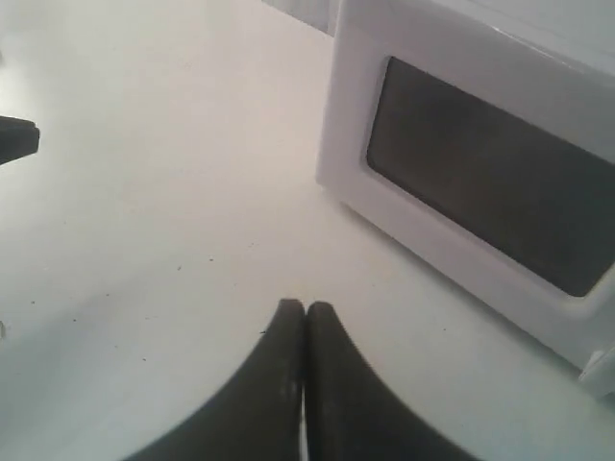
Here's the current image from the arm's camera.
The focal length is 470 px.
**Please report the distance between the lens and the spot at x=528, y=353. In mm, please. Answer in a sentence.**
The camera's distance to the spot at x=528, y=353 comes out to 453 mm.

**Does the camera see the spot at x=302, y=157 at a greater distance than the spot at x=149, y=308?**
yes

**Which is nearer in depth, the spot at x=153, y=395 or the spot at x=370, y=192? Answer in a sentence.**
Of the spot at x=153, y=395 and the spot at x=370, y=192, the lower depth value goes to the spot at x=153, y=395.

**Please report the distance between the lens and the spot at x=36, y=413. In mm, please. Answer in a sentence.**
The spot at x=36, y=413 is at a depth of 383 mm.

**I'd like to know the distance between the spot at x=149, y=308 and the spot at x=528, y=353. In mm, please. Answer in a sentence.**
Between the spot at x=149, y=308 and the spot at x=528, y=353, the distance is 365 mm.

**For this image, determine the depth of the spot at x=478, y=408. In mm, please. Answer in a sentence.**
The camera depth at the spot at x=478, y=408 is 409 mm.

